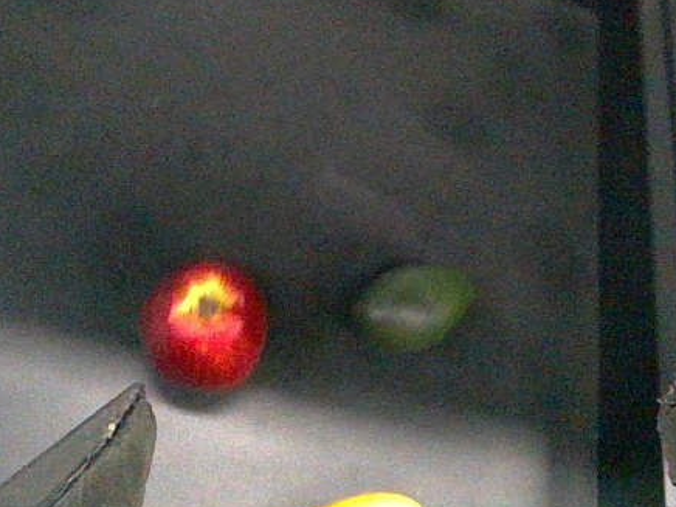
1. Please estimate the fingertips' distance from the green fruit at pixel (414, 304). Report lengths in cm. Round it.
29 cm.
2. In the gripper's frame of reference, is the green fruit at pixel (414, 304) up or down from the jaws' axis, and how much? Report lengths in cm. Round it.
Down 15 cm.
